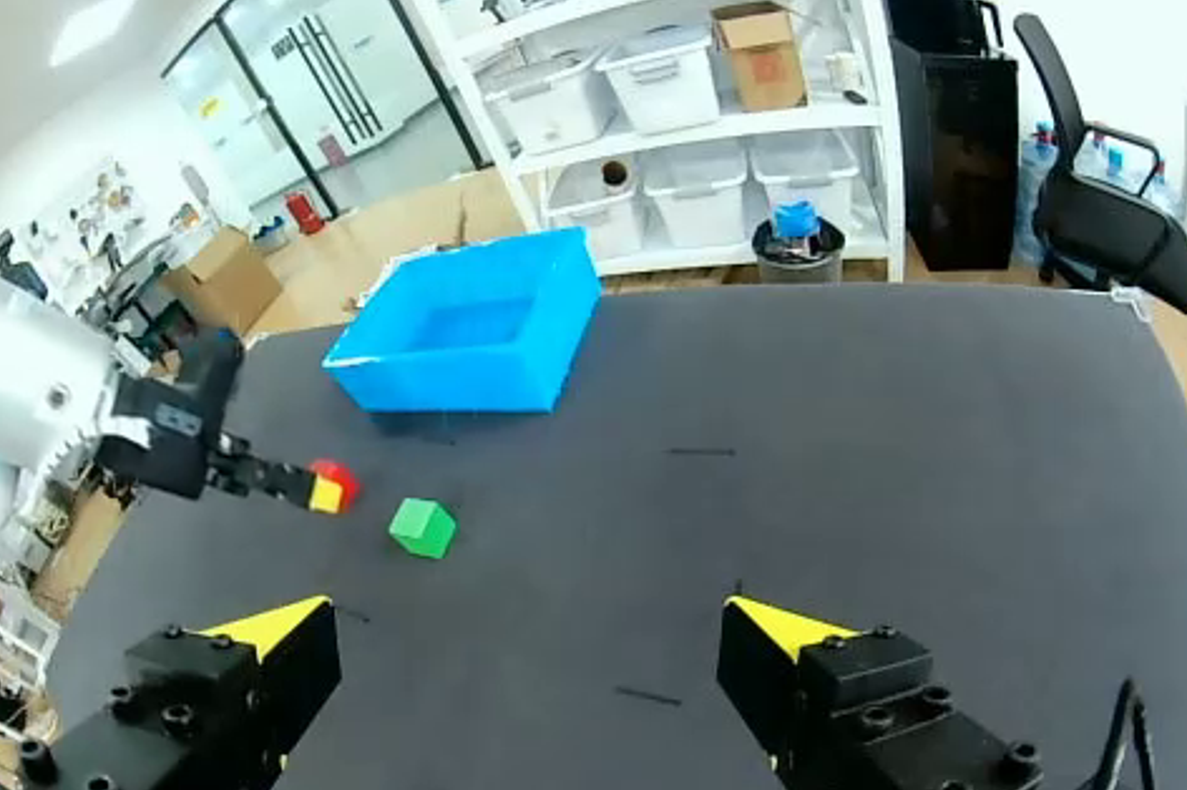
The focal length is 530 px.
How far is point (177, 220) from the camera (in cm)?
344.8
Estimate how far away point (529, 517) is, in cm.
35.5
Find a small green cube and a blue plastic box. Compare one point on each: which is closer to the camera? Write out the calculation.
Small green cube: at (421, 524), depth ≈ 34.8 cm
Blue plastic box: at (471, 330), depth ≈ 54.0 cm
Comparison: 34.8 < 54.0
Closer to the camera: small green cube
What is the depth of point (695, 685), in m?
0.24
